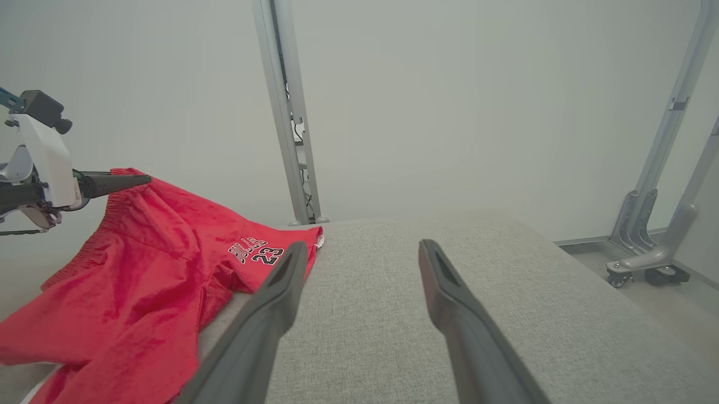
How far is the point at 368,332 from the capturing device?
0.239m

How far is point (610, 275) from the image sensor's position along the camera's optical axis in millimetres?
741

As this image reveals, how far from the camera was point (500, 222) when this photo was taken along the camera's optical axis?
42.5 centimetres

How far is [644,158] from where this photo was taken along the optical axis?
737 mm

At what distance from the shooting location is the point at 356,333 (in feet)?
0.782

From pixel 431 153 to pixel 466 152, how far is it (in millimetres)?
92

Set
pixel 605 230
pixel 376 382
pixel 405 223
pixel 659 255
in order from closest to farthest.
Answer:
pixel 376 382
pixel 405 223
pixel 659 255
pixel 605 230

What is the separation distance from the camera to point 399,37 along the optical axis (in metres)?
0.581

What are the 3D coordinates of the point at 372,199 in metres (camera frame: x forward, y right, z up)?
(0.745, 0.037, 0.069)

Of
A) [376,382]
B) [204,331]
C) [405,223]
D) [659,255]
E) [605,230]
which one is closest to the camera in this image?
[376,382]

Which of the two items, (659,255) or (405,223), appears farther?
(659,255)

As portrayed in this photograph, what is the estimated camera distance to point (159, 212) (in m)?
0.333

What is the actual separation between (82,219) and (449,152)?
92.4 centimetres

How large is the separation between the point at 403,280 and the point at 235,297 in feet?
0.587

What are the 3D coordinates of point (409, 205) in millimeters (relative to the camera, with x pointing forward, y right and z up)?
(760, 140, 54)

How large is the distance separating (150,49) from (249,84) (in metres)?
0.196

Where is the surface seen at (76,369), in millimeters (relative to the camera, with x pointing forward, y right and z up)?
(218, -233, -120)

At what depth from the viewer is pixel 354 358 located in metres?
0.218

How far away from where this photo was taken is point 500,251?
345 mm

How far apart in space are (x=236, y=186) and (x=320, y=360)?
0.577 m

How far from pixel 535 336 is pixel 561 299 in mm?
68

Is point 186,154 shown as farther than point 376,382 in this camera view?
Yes
